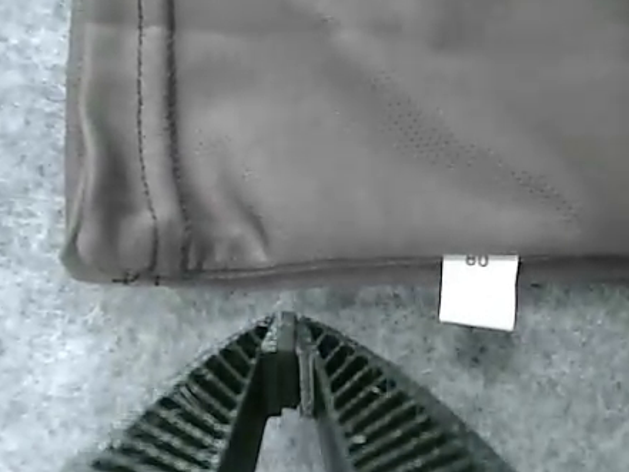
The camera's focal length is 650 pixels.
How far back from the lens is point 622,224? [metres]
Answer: roughly 0.129 m
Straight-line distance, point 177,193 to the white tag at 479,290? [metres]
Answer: roughly 0.062 m
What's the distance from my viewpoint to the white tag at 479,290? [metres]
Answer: roughly 0.126 m
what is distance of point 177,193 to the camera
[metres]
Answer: roughly 0.127 m
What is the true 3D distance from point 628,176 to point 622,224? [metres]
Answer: roughly 0.010 m
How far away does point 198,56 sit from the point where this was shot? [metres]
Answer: roughly 0.137 m
